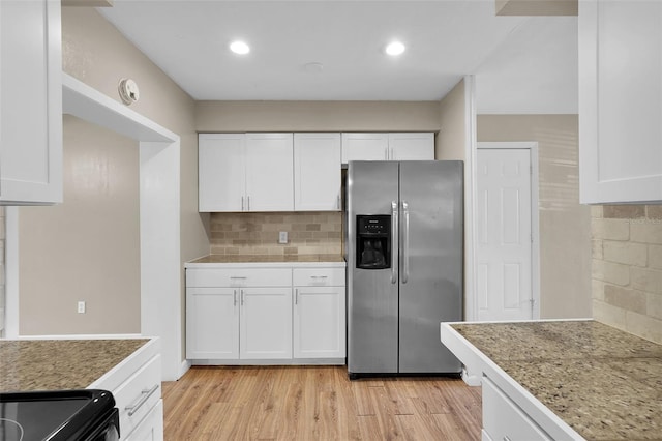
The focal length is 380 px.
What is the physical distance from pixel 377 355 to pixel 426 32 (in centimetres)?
240

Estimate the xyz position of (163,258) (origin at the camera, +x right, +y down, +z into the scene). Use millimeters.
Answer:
(-1352, 305, 3100)

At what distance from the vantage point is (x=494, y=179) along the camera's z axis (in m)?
3.94

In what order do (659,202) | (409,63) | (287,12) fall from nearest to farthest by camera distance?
(659,202), (287,12), (409,63)

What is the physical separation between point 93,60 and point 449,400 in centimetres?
313

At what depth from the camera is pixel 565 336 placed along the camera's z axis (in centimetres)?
138

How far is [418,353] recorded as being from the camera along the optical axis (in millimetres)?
3141

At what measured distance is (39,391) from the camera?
97cm

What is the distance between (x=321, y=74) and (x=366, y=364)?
236cm

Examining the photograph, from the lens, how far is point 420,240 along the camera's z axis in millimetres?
3150

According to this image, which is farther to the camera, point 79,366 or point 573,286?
point 573,286

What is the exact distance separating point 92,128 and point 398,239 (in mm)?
3179

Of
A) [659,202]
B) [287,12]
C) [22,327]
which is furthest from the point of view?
[22,327]

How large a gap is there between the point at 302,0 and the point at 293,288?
2.24 m

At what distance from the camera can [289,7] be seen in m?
2.06

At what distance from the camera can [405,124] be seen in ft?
12.1

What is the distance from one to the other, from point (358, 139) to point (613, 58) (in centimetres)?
272

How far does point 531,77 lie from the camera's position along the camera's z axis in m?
3.07

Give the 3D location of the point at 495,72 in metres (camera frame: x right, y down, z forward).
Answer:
(1.30, -1.16, 3.01)

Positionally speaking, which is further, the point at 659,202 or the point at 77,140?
the point at 77,140

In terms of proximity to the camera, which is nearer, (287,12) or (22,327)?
(287,12)

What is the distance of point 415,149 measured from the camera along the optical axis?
3.75 metres

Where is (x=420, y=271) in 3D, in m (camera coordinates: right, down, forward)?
(0.74, 0.42, 3.15)
